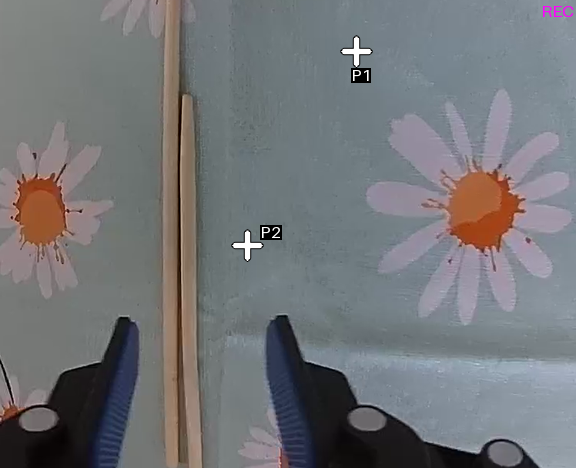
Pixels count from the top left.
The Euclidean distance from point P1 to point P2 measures 6.9 centimetres.
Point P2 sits 14.9 centimetres from the camera.
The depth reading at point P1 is 13.6 centimetres.
